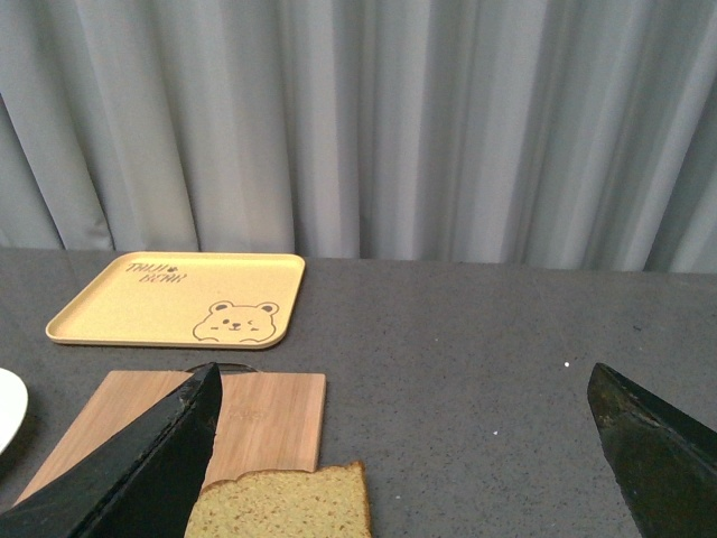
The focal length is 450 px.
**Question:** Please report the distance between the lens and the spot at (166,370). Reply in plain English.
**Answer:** 0.509 meters, roughly.

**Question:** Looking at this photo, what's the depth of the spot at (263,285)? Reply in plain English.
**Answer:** It's 0.660 meters away.

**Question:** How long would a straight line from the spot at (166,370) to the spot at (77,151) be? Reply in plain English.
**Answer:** Somewhere around 0.404 meters.

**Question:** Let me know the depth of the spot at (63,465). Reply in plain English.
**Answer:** The camera is 0.381 meters from the spot at (63,465).

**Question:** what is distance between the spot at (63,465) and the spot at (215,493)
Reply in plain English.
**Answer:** Just about 0.148 meters.

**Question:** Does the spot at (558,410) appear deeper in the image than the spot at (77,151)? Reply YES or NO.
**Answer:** NO

